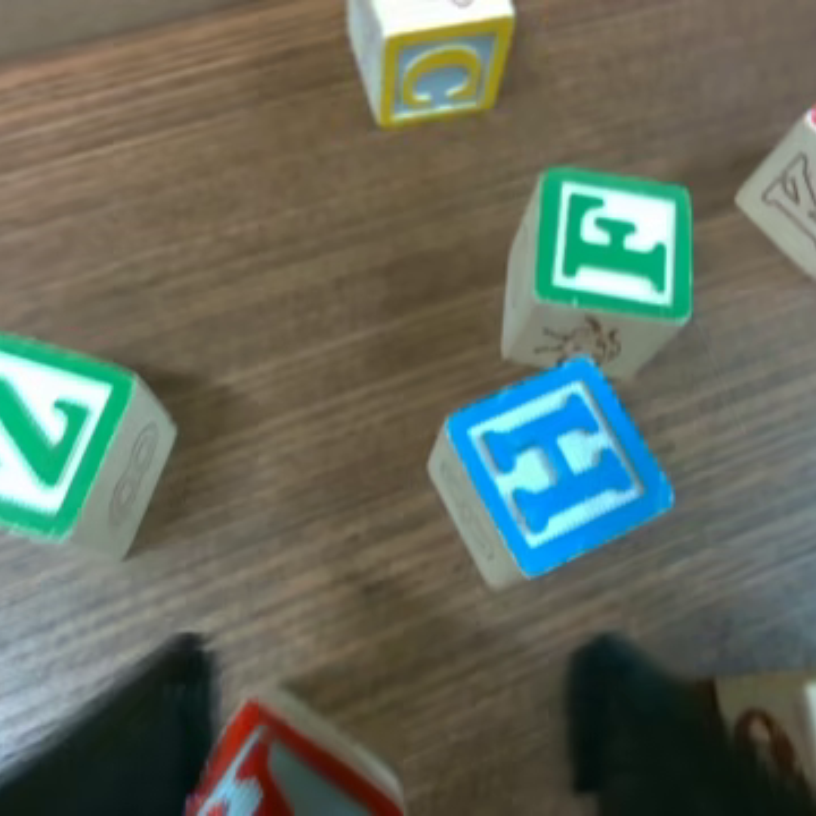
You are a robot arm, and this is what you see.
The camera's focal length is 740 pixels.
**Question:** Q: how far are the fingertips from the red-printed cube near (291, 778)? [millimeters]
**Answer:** The red-printed cube near (291, 778) is 26 millimeters away.

